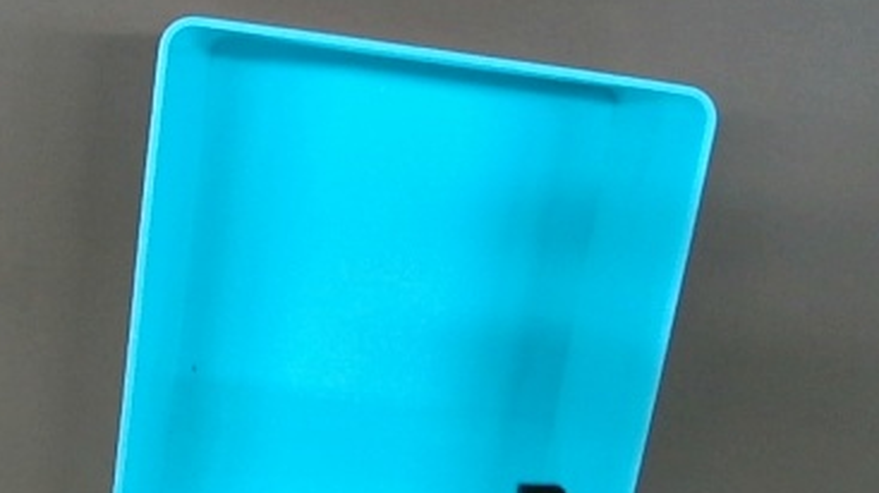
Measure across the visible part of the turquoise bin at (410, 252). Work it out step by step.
Real span ≈ 22.9 cm
Opposite edges: (131, 341), (651, 409)
Apparent span = √((651 − 131)² + (409 − 341)²) = 524 px
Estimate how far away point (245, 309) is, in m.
0.502
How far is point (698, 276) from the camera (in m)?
0.499
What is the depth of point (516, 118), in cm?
48.5
